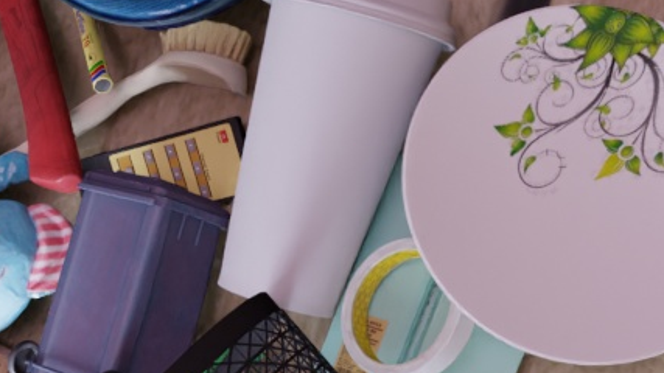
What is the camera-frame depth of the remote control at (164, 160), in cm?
104.4
